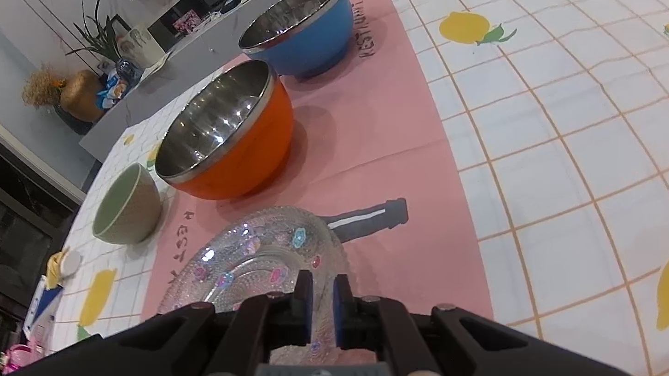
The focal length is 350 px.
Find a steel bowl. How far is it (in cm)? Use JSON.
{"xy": [228, 141], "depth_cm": 21.3}
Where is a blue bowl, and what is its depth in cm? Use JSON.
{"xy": [302, 36], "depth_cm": 28.2}
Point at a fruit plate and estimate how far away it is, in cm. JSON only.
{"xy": [258, 256], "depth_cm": 20.2}
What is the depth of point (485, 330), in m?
0.074
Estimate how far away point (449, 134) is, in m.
0.211
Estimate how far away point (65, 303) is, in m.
0.406
